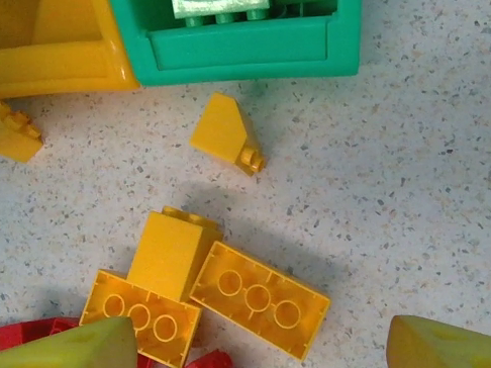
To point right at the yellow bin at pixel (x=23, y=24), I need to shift 0.167 m to the left and 0.054 m up.
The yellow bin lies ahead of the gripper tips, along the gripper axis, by 0.232 m.
